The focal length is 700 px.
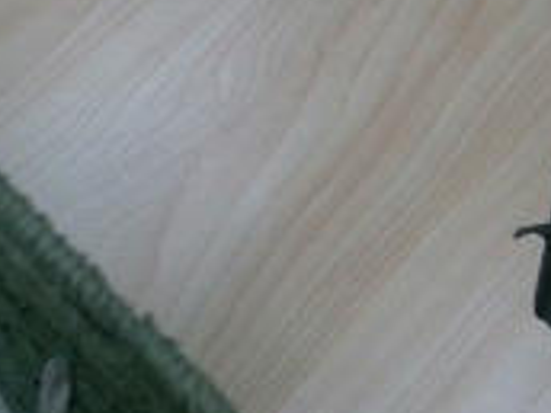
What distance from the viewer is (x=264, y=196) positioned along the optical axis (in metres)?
0.27

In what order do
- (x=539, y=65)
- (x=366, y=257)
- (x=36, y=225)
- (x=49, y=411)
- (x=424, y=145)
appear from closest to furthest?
(x=36, y=225) < (x=49, y=411) < (x=366, y=257) < (x=424, y=145) < (x=539, y=65)

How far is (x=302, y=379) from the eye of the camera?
24.4 cm

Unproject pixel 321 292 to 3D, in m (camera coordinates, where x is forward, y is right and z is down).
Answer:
(0.259, 0.016, 0.032)

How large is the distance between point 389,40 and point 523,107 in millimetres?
64

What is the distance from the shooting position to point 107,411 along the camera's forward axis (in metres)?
0.22

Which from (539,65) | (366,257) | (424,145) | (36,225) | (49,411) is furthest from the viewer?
(539,65)

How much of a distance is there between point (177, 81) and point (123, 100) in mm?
25

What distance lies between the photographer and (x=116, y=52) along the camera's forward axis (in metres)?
0.29

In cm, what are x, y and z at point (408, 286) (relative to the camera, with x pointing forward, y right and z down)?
(26.6, 4.8, 3.0)

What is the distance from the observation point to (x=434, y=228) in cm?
27.8

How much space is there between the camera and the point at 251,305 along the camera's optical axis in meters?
0.25

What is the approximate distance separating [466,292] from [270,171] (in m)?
0.09

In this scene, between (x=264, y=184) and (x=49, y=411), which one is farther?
(x=264, y=184)

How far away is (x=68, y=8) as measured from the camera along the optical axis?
0.971 ft

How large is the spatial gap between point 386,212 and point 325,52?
0.08 metres

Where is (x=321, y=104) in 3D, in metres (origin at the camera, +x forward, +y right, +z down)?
(0.295, 0.018, -0.043)

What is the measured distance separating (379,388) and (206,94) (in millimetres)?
134

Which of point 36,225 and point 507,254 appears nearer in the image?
point 36,225

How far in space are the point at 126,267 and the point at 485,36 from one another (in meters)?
0.19

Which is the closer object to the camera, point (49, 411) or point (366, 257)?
point (49, 411)

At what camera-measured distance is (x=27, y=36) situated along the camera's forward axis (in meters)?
0.29

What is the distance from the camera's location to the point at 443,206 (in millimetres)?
283
